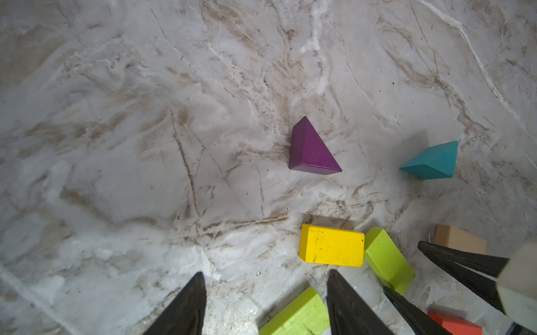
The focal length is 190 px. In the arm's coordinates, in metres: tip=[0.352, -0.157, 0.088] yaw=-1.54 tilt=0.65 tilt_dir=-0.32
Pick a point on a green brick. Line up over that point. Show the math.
Green brick: pixel (384, 258)
Spot straight below the gripper: (244, 245)
Gap right in the picture ≈ 0.137 m
Gap up in the picture ≈ -0.016 m
Picture right, in the arm's axes = (cos(yaw), sin(yaw)) = (cos(-1.54), sin(-1.54)) = (0.031, -1.000)
Picture up, in the arm's axes = (-sin(yaw), cos(yaw)) = (1.000, 0.031)
Move = gap right × picture right + gap up × picture up = 0.137 × (0.031, -1.000) + (-0.016) × (1.000, 0.031) = (-0.012, -0.137) m
New position = tip + move = (0.352, -0.157) + (-0.012, -0.137) = (0.340, -0.294) m
Distance to move = √((-0.012)² + (-0.137)²) = 0.138 m
Already lined up (within 0.02 m)? 0.138 ≥ 0.02, so no
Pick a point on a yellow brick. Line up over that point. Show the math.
Yellow brick: pixel (329, 246)
Spot straight below the gripper: (244, 245)
Gap right in the picture ≈ 0.076 m
Gap up in the picture ≈ -0.001 m
Picture right, in the arm's axes = (cos(yaw), sin(yaw)) = (cos(-1.54), sin(-1.54)) = (0.031, -1.000)
Picture up, in the arm's axes = (-sin(yaw), cos(yaw)) = (1.000, 0.031)
Move = gap right × picture right + gap up × picture up = 0.076 × (0.031, -1.000) + (-0.001) × (1.000, 0.031) = (0.001, -0.076) m
New position = tip + move = (0.352, -0.157) + (0.001, -0.076) = (0.353, -0.233) m
Distance to move = √(0.001² + (-0.076)²) = 0.076 m
Already lined up (within 0.02 m)? 0.076 ≥ 0.02, so no
